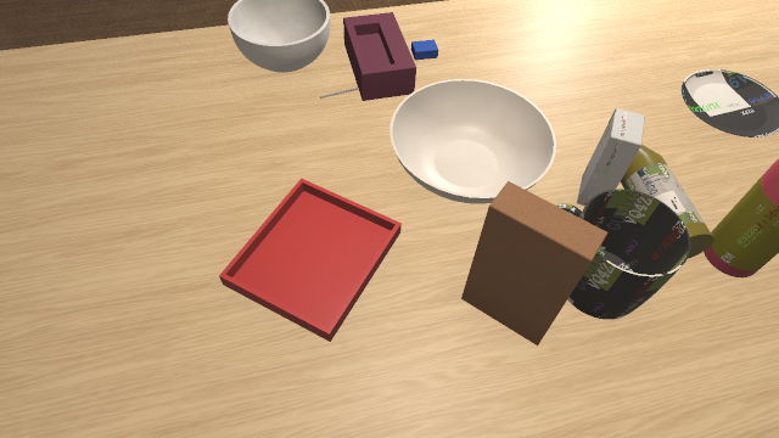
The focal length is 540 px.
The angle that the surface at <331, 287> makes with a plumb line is 90°.
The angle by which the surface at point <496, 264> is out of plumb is 0°.
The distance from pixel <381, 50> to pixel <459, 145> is 18 centimetres.
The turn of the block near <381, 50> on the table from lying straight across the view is 76°.
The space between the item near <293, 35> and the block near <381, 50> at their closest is 2 centimetres.
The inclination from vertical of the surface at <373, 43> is 90°.
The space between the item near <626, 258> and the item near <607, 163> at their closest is 5 centimetres.
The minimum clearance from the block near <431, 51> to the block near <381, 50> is 2 centimetres.
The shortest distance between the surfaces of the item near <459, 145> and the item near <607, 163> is 4 centimetres.
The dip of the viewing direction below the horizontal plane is 54°.
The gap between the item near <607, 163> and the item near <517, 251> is 15 centimetres.
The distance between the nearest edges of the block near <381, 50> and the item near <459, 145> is 5 centimetres.
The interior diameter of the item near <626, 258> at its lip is 9 centimetres.
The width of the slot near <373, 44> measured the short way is 4 centimetres.
